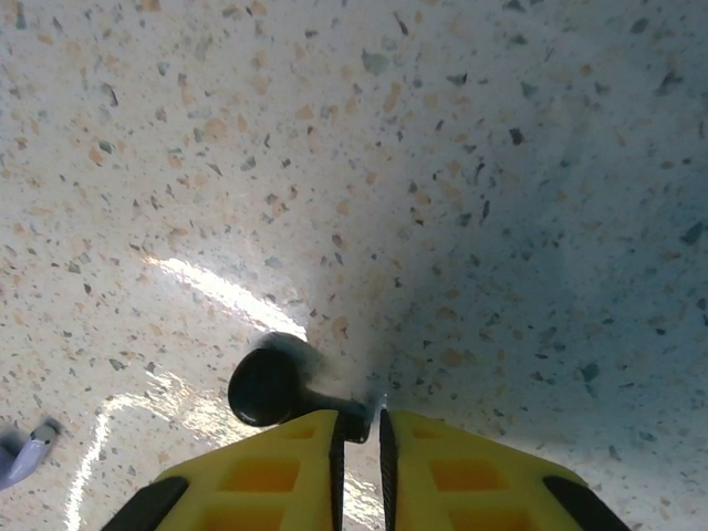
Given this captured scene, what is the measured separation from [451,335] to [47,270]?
97 millimetres

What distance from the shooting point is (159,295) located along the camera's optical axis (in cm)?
10.0

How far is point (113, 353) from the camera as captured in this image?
0.358 ft

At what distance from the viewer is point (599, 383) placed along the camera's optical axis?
8.6 cm

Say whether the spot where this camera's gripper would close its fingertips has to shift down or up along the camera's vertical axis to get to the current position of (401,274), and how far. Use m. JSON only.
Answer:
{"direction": "up", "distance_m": 0.034}

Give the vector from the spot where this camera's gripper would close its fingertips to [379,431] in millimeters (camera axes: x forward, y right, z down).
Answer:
(6, 4, 2)

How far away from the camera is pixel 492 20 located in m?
0.07

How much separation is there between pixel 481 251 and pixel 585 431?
0.150ft

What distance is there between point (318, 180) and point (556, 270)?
48mm

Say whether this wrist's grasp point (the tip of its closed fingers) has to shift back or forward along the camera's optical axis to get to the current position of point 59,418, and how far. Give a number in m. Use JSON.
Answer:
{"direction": "forward", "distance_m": 0.029}

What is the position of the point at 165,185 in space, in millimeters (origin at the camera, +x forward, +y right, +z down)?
(90, -40, -18)

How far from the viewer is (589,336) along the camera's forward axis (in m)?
0.08

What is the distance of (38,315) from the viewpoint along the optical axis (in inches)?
4.33

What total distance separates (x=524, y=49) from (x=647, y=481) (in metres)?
0.09

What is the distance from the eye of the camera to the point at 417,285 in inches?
3.41

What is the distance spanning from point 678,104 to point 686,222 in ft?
0.07

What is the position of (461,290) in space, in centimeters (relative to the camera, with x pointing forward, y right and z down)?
(8.5, 2.1, 0.4)

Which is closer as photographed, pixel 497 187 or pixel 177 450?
pixel 497 187

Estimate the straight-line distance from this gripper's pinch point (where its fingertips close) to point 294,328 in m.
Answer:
0.03

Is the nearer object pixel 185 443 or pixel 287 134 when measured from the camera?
pixel 287 134

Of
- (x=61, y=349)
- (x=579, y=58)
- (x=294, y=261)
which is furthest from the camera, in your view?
(x=61, y=349)

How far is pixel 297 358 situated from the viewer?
3.88 inches

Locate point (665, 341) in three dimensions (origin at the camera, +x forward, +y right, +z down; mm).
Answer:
(81, 58, 13)

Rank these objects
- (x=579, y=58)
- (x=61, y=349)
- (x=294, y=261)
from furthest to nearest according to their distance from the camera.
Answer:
(x=61, y=349) → (x=294, y=261) → (x=579, y=58)

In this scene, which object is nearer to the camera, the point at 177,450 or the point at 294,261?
the point at 294,261

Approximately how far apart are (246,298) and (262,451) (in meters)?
0.04

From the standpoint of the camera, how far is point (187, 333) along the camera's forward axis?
10.2 centimetres
